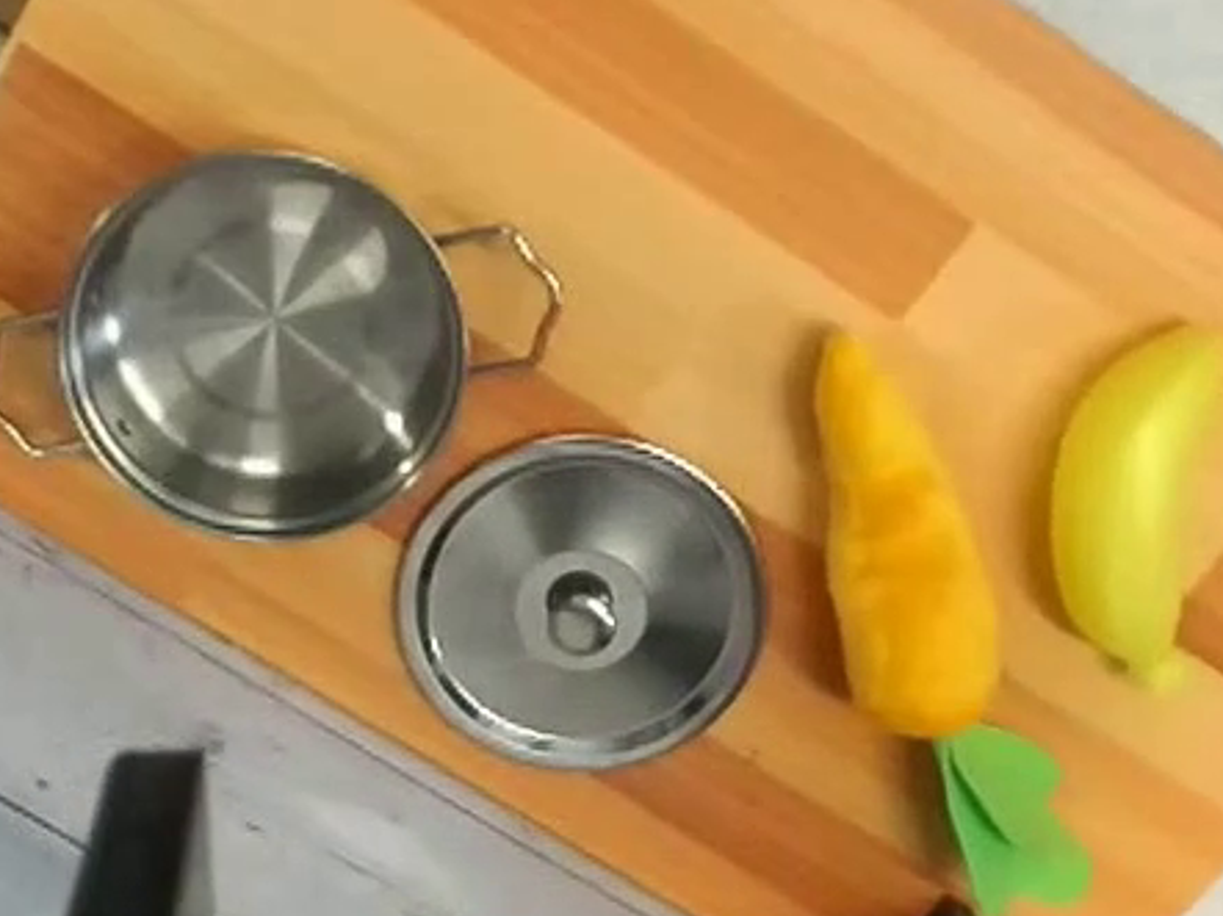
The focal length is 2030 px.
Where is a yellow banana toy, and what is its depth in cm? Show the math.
Location: (1141, 496)
Edge pixels: (1107, 661), (1155, 330)
Size in the image = sqrt((1155 - 1107)**2 + (661 - 330)**2) = 334 px
True size ~ 8.5 cm
Distance from the camera = focal length * true size / size in the image = 2030 * 8.5 / 334 = 51.7 cm
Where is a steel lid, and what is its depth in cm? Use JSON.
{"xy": [579, 599], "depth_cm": 54.1}
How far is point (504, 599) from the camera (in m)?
0.541
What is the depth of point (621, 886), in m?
0.573
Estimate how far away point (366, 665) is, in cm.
55.2
